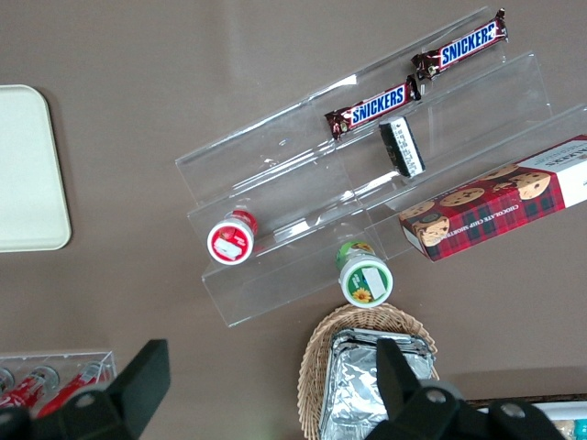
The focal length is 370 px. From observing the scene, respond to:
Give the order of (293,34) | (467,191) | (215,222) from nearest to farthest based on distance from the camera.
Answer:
(467,191), (293,34), (215,222)

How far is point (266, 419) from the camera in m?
0.655

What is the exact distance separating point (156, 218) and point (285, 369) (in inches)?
13.33

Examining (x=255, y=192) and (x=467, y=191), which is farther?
(x=255, y=192)

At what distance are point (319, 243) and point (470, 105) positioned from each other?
0.302 metres

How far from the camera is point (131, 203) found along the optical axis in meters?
0.574

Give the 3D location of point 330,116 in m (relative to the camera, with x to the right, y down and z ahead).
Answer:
(0.041, -0.132, 0.476)

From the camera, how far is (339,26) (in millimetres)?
516

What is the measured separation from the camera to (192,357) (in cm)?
63.2

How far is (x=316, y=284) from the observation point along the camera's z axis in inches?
19.32

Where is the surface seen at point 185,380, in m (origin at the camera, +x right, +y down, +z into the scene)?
(-0.199, 0.288, 0.642)

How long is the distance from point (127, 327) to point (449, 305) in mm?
545

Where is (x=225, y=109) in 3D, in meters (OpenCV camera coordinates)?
(-0.110, -0.160, 0.540)

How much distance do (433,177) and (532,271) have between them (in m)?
0.237

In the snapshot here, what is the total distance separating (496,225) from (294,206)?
29.1 centimetres

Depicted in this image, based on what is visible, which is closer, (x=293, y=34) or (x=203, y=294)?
(x=293, y=34)

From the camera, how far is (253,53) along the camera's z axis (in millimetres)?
524

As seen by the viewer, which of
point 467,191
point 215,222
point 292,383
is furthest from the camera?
point 292,383

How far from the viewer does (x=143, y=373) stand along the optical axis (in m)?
0.119

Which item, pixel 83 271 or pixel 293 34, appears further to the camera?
pixel 83 271

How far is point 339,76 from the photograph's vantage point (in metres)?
0.529

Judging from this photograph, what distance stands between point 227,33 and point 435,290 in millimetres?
510

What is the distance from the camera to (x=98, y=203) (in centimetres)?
57.5
